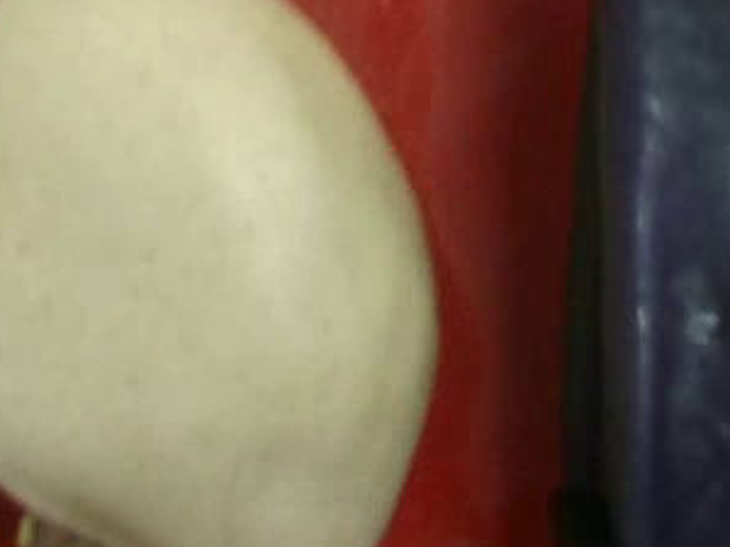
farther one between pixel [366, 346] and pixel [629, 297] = Pixel [366, 346]
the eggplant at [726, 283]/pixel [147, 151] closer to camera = The eggplant at [726, 283]
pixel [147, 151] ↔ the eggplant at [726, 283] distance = 78 mm
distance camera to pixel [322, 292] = 195 mm
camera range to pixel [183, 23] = 201 mm
